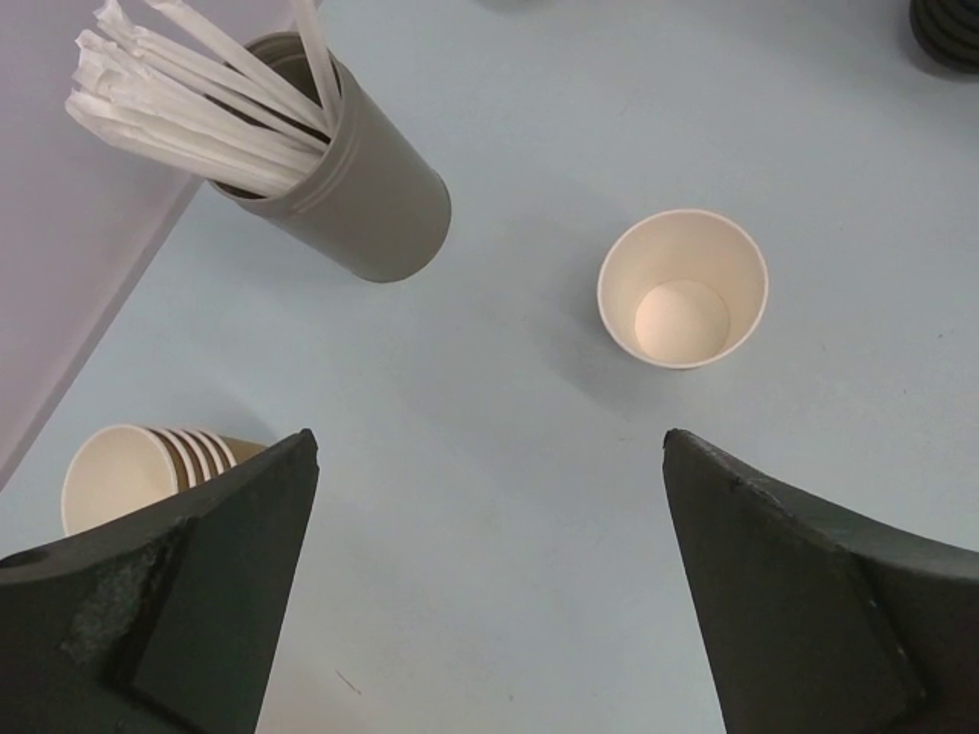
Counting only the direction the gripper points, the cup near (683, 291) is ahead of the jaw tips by two hundred seventeen millimetres.
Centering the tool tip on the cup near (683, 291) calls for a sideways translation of one hundred thirty millimetres to the right.
